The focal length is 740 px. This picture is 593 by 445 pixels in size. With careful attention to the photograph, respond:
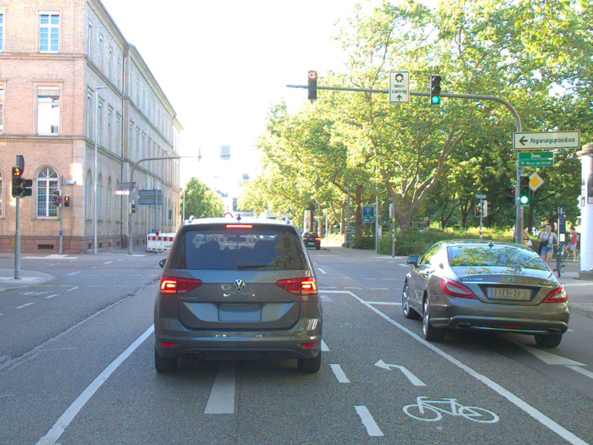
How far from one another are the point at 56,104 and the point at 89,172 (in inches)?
164

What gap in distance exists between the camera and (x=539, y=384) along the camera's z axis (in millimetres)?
7792

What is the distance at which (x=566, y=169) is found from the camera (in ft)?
166

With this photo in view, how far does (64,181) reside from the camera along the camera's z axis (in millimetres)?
38650

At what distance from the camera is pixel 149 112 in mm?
63801

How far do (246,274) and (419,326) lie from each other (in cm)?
556

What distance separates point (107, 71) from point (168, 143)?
106 feet

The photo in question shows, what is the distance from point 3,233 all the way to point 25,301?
995 inches

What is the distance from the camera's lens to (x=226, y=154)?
142 feet

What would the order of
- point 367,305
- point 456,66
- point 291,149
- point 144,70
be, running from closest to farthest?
point 367,305 → point 456,66 → point 144,70 → point 291,149

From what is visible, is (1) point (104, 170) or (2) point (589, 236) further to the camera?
(1) point (104, 170)

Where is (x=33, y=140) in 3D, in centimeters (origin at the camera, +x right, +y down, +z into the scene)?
(-1403, -417, 3887)

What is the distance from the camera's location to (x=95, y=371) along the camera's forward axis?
782 centimetres

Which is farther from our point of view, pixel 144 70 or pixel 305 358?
pixel 144 70

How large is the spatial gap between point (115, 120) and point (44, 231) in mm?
11901

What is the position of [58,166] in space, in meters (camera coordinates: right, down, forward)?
(-12.73, -2.86, 39.02)

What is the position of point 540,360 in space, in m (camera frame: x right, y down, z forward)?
(2.99, 1.62, 9.30)

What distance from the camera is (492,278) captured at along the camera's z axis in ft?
32.1

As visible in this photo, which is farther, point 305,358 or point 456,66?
point 456,66

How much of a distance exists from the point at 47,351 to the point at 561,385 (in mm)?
6001

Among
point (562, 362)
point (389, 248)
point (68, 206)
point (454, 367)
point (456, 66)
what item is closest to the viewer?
point (454, 367)

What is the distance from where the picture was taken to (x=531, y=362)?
30.0 feet

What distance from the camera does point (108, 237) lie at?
4595cm
